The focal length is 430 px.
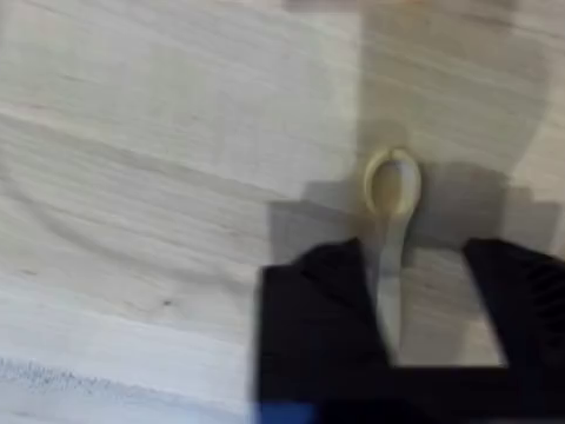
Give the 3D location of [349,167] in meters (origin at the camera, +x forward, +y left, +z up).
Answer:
(0.186, -0.029, 0.019)

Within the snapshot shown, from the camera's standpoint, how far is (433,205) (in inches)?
7.51

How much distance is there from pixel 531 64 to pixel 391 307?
127 mm

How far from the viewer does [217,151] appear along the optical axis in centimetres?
18.6

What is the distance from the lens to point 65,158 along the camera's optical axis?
0.629 feet

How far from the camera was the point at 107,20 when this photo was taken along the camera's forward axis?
0.545 feet

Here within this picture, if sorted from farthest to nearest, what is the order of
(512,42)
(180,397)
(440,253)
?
(180,397) > (440,253) > (512,42)

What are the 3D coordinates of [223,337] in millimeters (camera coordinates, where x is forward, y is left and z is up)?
(230, 31, -67)

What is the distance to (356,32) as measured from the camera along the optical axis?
6.37 inches

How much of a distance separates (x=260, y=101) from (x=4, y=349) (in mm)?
194

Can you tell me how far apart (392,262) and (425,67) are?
0.090 m

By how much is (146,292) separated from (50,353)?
7.1cm

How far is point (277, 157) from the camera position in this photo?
0.186 metres

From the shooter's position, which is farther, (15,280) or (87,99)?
(15,280)

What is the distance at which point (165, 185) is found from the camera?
0.194 meters

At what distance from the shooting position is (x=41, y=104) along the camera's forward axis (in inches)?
7.16

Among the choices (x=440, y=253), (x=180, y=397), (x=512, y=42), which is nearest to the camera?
(x=512, y=42)

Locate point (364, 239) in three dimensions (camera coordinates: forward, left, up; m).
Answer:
(0.201, -0.039, -0.013)

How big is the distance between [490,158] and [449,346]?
0.107m

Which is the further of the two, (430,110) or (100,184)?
(100,184)

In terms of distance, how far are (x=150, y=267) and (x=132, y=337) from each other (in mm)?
46

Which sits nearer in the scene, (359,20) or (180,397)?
(359,20)

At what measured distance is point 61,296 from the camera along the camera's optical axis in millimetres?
223
